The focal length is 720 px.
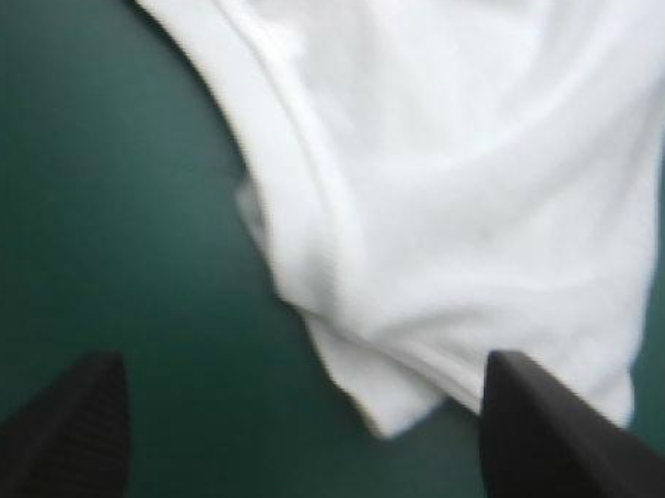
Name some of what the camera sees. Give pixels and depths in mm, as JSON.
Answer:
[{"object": "T-shirt", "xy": [471, 146], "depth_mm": 241}]

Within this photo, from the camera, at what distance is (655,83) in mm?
251

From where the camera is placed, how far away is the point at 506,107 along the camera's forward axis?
0.245 metres

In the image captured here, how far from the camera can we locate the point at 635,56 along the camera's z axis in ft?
0.825

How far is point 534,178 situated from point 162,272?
0.126 meters

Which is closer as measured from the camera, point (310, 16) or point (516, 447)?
point (516, 447)

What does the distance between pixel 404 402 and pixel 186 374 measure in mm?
68

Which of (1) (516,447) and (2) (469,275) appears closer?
(1) (516,447)

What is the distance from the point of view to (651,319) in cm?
24.5

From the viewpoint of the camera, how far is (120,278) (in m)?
0.229

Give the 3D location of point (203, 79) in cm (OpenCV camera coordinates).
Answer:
(-4.3, -5.7, 23.9)

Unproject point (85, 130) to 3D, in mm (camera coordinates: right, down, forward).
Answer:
(-82, -39, 235)

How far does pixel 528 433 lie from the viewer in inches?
3.97

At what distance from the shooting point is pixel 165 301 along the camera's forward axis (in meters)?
0.229

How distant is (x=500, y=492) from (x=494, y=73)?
0.167 meters

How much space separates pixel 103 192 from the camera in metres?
0.232

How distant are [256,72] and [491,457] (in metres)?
0.159
